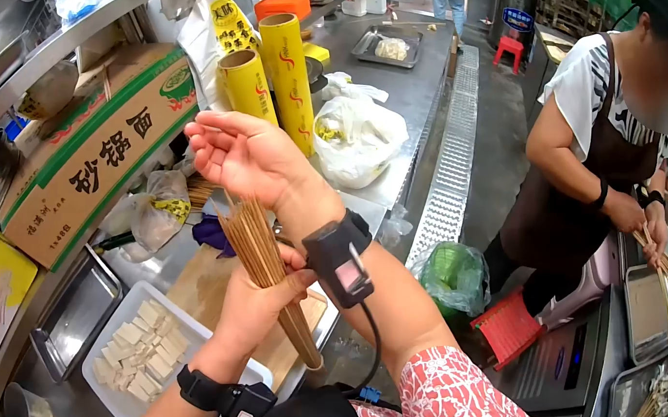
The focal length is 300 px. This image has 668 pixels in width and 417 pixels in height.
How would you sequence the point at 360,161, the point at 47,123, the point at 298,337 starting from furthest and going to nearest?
the point at 360,161
the point at 47,123
the point at 298,337

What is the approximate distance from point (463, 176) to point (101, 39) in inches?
83.80

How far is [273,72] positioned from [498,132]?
81.51 inches

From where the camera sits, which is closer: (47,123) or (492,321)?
(47,123)

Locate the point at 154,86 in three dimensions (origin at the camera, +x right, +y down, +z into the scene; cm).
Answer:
(-30.8, -21.4, 42.1)

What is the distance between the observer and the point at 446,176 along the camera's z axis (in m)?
1.961

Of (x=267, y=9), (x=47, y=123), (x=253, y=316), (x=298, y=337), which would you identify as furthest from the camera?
(x=267, y=9)

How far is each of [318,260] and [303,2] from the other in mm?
890

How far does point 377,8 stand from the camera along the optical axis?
5.192ft

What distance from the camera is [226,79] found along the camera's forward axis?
1.713 ft

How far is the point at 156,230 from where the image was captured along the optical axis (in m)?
0.662

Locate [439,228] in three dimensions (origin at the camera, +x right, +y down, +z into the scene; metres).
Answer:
(0.625, 0.122, 1.695)

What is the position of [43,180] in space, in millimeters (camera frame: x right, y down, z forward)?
(-425, -38, 282)

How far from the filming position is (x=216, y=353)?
0.235 metres

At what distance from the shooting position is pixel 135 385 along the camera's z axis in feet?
1.439

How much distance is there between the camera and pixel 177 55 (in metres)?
0.443

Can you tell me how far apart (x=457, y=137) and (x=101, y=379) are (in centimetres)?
249.2

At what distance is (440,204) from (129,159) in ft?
5.628

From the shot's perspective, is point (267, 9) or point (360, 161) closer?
point (360, 161)

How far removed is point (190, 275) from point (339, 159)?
0.460 meters

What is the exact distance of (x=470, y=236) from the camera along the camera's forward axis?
1763mm

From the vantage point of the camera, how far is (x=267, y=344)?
573 mm
